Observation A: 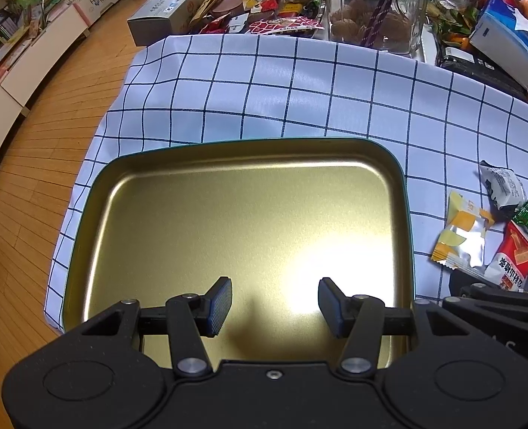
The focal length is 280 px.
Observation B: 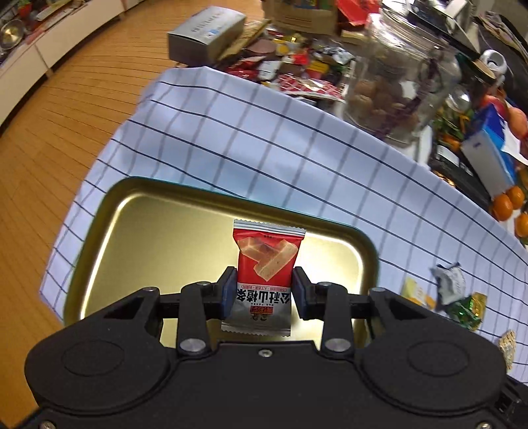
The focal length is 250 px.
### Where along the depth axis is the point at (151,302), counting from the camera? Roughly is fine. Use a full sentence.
The point at (151,302) appears at a camera distance of 8 centimetres.

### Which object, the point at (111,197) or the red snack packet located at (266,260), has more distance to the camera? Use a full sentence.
Between the point at (111,197) and the red snack packet located at (266,260), the more distant from the lens is the point at (111,197).

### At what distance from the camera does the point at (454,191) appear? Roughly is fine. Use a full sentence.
Relative to the camera, the point at (454,191) sits at a depth of 24 centimetres.

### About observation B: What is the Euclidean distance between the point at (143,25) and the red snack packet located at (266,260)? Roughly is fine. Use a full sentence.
distance from the point at (143,25) to the red snack packet located at (266,260) is roughly 172 centimetres

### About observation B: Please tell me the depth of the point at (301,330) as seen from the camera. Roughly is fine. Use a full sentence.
Along the camera's viewing axis, the point at (301,330) is 22 centimetres out.

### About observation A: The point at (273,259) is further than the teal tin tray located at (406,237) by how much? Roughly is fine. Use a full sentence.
The depth of the point at (273,259) exceeds that of the teal tin tray located at (406,237) by 4 centimetres.

